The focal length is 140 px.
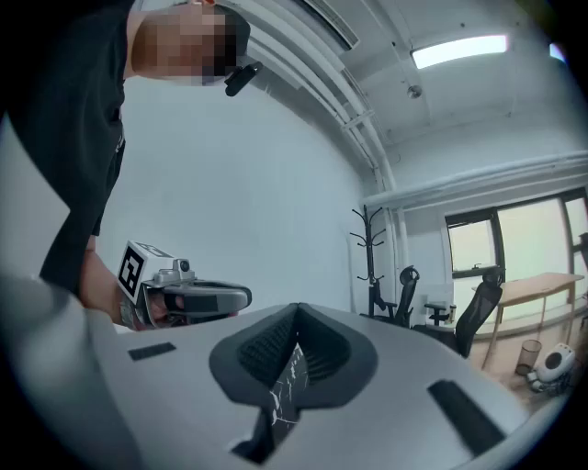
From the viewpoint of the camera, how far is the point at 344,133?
6.128 ft

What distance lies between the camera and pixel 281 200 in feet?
2.897

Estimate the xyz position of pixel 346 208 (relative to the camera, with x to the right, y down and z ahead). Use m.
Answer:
(0.582, -0.311, 1.538)

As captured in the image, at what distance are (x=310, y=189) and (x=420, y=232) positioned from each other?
1.826 m

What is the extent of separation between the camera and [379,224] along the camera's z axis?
2.017 meters

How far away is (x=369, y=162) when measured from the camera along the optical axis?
74.52 inches

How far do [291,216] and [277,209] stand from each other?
12.2cm

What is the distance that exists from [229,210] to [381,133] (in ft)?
8.262

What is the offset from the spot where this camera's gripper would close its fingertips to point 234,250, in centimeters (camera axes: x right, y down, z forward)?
(-28.9, 1.6, 52.5)

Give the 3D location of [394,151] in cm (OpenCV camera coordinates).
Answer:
(164.1, -142.1, 182.4)

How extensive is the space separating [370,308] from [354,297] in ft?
0.896

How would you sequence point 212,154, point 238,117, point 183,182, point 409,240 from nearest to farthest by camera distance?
point 183,182
point 212,154
point 238,117
point 409,240

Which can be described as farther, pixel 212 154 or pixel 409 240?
pixel 409 240

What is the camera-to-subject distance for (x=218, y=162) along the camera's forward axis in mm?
615

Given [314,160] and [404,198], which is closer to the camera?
[314,160]

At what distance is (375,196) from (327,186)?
2.900 ft

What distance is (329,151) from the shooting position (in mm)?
1499

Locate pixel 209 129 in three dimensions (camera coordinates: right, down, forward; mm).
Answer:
(-483, -586, 581)

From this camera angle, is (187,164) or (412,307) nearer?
(187,164)

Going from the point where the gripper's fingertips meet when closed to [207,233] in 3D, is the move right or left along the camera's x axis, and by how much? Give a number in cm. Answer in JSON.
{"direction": "left", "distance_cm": 38.8}

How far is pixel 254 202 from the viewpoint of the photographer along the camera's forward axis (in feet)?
2.437

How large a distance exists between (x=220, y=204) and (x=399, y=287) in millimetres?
2281

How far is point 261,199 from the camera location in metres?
0.776

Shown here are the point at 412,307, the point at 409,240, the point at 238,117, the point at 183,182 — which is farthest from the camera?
the point at 409,240

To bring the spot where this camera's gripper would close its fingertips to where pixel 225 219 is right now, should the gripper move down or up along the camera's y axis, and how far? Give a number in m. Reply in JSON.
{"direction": "up", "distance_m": 0.129}

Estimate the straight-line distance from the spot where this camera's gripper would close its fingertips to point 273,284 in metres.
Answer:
0.694

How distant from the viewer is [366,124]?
1.300 metres
